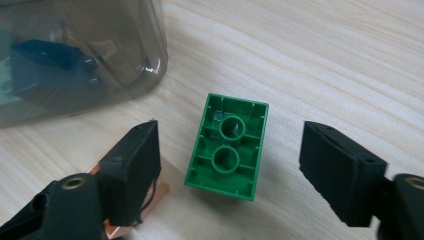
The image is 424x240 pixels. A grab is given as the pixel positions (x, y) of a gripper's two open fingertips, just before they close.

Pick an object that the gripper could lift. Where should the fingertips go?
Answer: [[182, 140], [278, 161]]

